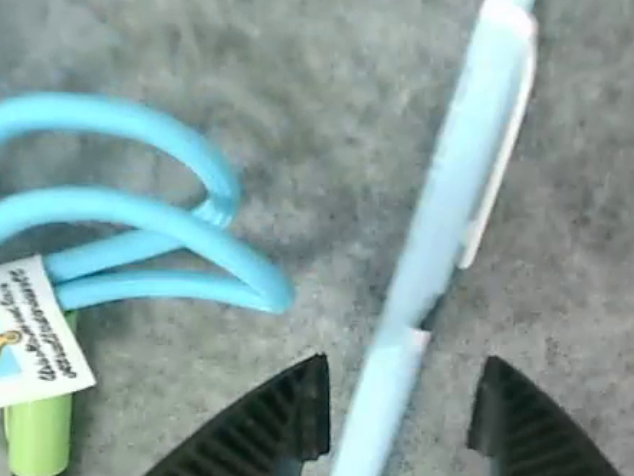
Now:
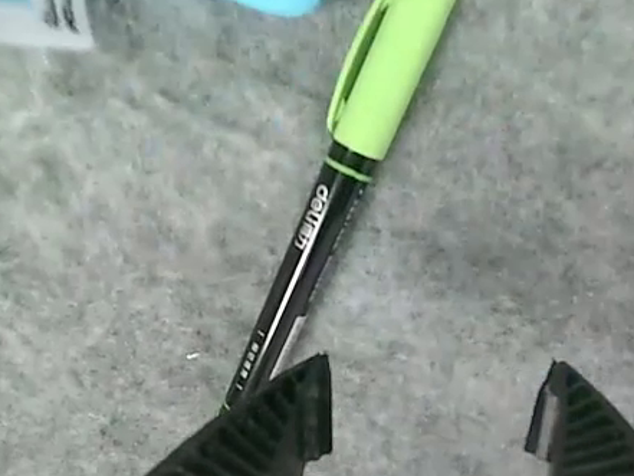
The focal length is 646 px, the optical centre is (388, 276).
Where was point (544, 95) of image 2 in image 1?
[209, 371]
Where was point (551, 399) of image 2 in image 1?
on the gripper
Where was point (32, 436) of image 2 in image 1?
out of view
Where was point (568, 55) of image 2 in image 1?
[216, 333]
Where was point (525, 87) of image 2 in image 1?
[188, 368]
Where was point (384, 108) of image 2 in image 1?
[39, 439]
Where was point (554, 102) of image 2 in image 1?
[221, 374]
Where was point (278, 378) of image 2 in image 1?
on the gripper
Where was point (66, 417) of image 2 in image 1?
out of view
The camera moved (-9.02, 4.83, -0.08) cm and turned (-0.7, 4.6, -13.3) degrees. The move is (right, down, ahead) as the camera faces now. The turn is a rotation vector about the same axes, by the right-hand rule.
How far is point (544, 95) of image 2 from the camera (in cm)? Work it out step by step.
Match in image 1: (209, 371)
Lens distortion: small
Corrected for the turn = (209, 371) rotated by (0.7, -4.6, 13.3) degrees = (136, 315)
Parallax in x = 136 - 544 = -408 px
Pixels from centre = 136 - 388 = -252 px
Depth = (focal length * move right - pixels from centre * move ahead) / parallax = (646 * (-9.02) - (-252) * (-0.08)) / (-408) = (-5826.92 - 20.16) / (-408) = -5847.08 / (-408) = 14.3 cm
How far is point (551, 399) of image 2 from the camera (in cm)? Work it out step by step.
Match in image 1: it moves with the camera, so can't triangulate
Depth ~ 11.7 cm
